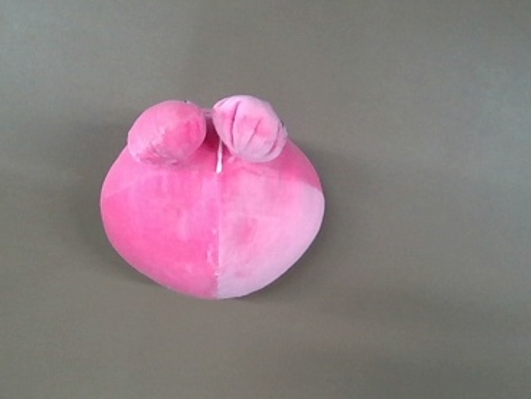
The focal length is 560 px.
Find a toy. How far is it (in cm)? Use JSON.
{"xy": [212, 200], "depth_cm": 41.4}
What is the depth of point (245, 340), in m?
0.571
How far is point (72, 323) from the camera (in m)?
0.563
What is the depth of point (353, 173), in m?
0.551
